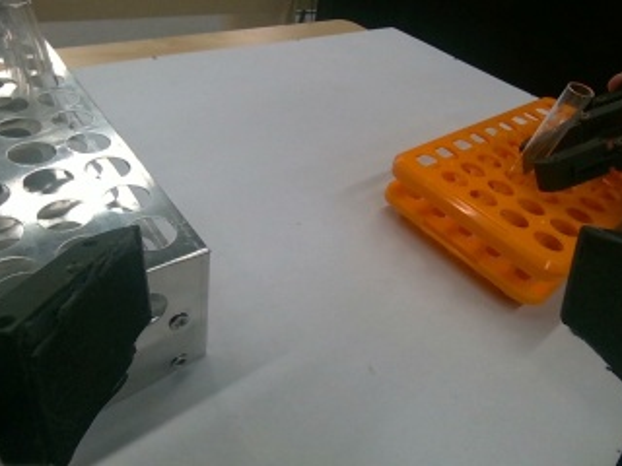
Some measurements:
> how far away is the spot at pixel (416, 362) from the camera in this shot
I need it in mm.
About 225 mm from the camera.
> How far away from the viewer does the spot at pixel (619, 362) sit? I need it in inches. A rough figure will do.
The camera is 3 in from the spot at pixel (619, 362).
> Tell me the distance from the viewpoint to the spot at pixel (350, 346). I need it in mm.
The spot at pixel (350, 346) sits about 226 mm away.
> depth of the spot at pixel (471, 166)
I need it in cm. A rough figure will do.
29 cm or so.
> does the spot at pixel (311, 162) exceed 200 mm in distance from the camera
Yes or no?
Yes
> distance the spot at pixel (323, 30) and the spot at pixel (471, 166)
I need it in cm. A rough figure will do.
My estimate is 47 cm.
